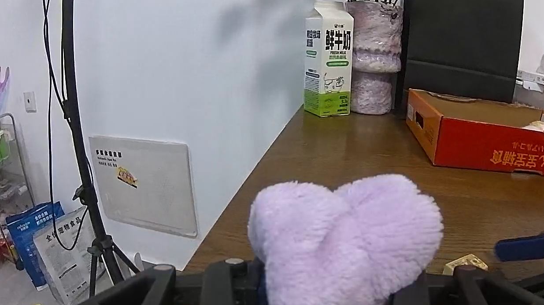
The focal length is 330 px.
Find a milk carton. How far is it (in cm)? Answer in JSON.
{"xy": [328, 58], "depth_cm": 60.2}
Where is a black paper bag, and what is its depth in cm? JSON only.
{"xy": [463, 36], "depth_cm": 59.5}
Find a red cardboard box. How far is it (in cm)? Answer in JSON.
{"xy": [507, 148], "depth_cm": 41.1}
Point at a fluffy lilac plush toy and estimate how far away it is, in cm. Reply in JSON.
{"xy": [344, 247], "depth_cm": 8.1}
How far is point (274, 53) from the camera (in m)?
0.77
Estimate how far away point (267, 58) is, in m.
0.78
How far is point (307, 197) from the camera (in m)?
0.09
